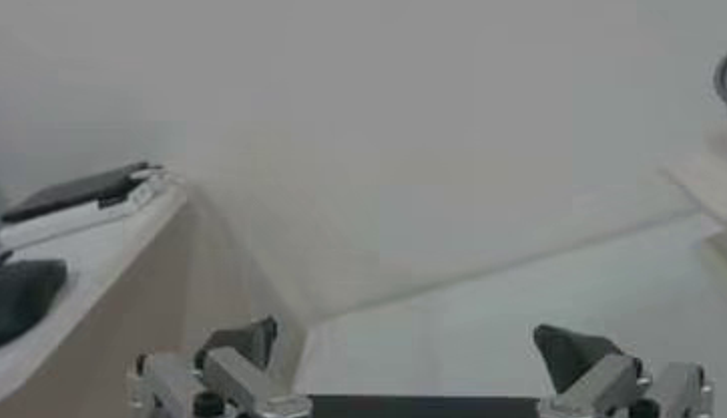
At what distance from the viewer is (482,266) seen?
0.706 metres

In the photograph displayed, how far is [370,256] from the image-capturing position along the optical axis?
72.3cm

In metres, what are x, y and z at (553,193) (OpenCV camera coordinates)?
(0.194, -0.016, 0.669)

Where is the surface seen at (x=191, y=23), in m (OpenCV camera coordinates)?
(-0.171, -0.186, 0.655)

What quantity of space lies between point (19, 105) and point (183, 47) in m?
0.201

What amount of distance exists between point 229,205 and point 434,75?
262 mm

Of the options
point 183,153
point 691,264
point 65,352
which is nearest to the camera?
point 691,264

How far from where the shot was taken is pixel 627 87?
62.2 centimetres

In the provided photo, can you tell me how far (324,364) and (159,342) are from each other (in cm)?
23.8

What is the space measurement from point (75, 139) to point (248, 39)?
22.7 cm

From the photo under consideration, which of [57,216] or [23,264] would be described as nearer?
[23,264]

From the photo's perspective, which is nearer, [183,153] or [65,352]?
[183,153]

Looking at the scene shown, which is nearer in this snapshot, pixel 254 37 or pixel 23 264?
pixel 23 264

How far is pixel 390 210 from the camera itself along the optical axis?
700 mm

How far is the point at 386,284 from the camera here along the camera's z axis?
2.399 feet

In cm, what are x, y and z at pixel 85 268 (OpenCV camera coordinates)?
(-22.5, 4.7, 54.4)

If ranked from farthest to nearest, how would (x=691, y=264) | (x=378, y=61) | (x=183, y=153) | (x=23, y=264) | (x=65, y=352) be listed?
1. (x=65, y=352)
2. (x=183, y=153)
3. (x=378, y=61)
4. (x=691, y=264)
5. (x=23, y=264)

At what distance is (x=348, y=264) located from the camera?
2.394 ft

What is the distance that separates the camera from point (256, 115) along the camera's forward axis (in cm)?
68.1

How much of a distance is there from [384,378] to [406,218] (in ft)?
0.558

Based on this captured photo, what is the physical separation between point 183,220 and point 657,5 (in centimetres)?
53.0

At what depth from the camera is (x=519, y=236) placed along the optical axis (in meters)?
0.690

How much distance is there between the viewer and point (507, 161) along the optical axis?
66.4 centimetres
